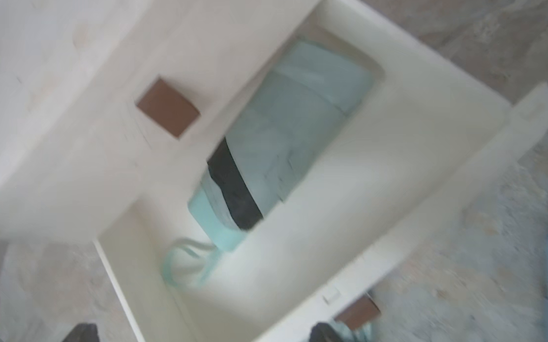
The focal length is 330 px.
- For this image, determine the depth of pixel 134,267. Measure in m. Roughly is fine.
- About 0.26 m
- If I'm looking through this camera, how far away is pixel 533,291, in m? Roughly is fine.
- About 0.30 m
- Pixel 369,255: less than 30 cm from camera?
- Yes
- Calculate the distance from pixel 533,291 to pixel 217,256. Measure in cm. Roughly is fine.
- About 24 cm
